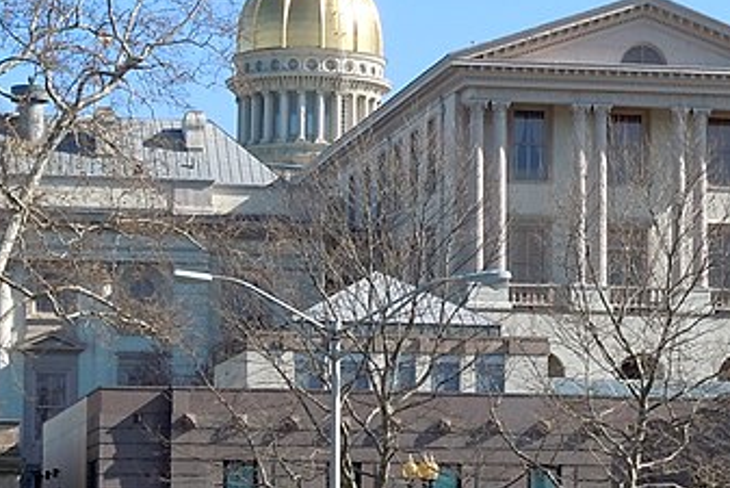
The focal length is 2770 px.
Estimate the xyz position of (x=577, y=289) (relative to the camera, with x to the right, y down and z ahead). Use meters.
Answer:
(5.87, 1.26, 76.50)

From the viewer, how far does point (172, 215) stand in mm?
65958

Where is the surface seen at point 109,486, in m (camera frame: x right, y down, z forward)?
(-6.77, 6.44, 73.74)

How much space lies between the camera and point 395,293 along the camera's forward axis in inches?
2966

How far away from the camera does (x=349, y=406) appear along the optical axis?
2684 inches

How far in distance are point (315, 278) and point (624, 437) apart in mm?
8425

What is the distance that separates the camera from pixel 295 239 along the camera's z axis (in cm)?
7409

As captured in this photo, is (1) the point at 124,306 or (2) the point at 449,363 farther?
(2) the point at 449,363

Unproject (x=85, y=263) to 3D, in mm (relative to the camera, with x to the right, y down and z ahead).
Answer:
(-6469, 454, 64528)

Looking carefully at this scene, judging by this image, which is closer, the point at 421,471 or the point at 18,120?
the point at 421,471

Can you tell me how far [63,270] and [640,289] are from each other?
15848mm

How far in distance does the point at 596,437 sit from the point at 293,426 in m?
10.9

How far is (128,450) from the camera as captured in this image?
74103mm

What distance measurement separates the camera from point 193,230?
67877mm

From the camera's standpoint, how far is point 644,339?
74.9 m

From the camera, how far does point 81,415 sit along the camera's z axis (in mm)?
80134

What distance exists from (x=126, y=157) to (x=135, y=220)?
5.17ft

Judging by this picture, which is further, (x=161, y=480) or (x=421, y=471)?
(x=161, y=480)

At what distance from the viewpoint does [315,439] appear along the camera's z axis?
243ft

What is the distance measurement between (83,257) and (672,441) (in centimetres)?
1544

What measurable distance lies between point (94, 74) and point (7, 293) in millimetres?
17453
